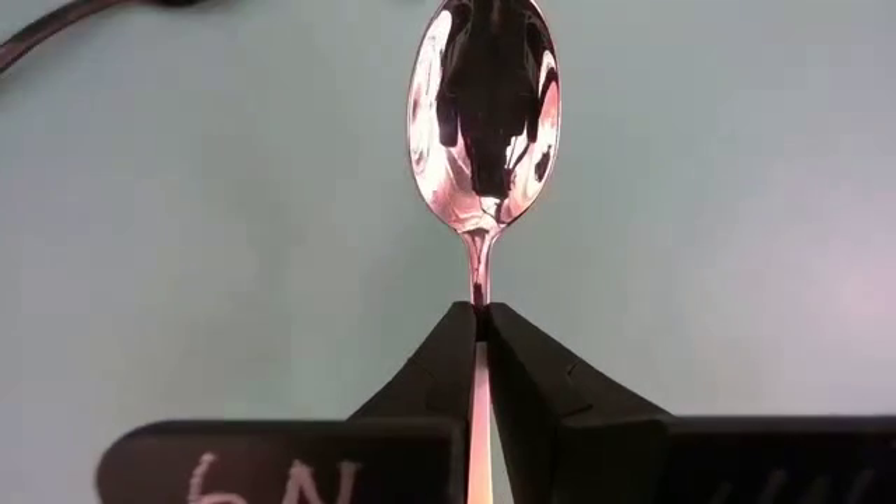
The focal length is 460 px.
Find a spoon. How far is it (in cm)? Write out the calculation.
Pixel: (483, 97)
Edges: (410, 154), (555, 154)
Apparent size = 555 - 410 = 145 px
Real size: about 3.4 cm
Depth = focal length * real size / apparent size = 460 * 3.4 / 145 = 10.8 cm
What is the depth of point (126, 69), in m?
0.137
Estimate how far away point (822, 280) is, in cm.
16.5
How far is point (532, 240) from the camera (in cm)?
15.0
